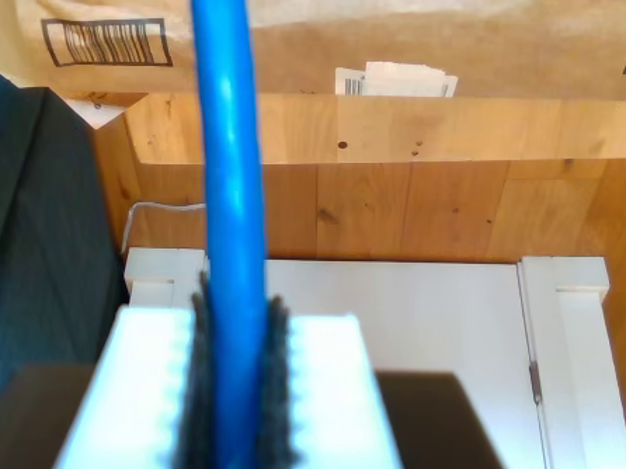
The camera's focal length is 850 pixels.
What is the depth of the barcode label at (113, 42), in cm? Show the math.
Physical span: about 7.7 cm
Edge pixels: (45, 42), (166, 42)
Span in the image = 166 - 45 = 121 px
Distance = focal length * physical span / span in the image = 850 * 7.7 / 121 = 54.1 cm
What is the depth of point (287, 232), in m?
1.982
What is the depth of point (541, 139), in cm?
72.3
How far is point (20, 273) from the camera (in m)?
1.287
